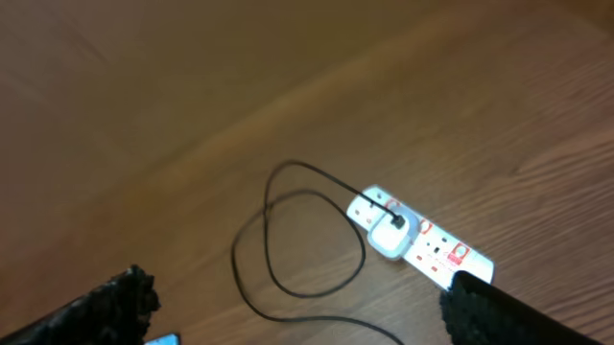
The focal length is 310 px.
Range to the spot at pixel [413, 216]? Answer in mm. About 420 mm.
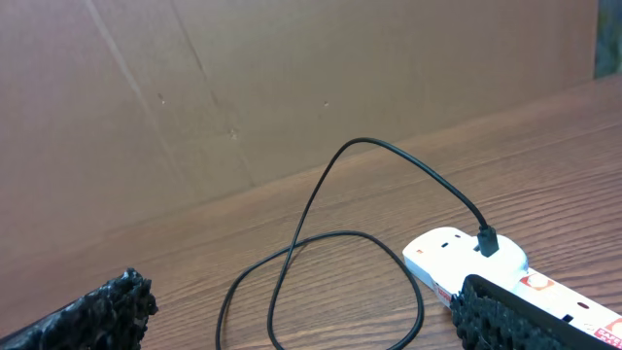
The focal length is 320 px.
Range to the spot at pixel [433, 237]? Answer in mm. About 319 mm.
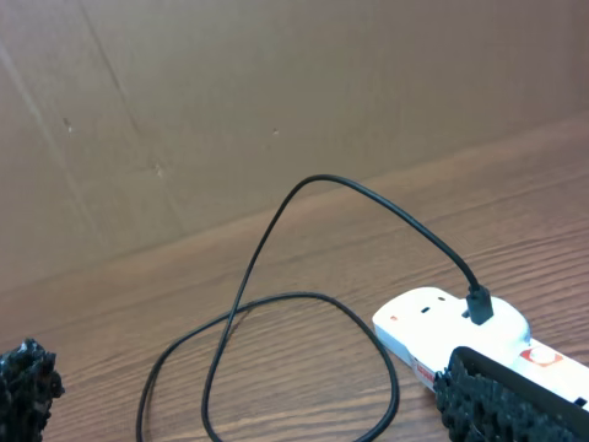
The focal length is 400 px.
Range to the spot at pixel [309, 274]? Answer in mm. About 448 mm.
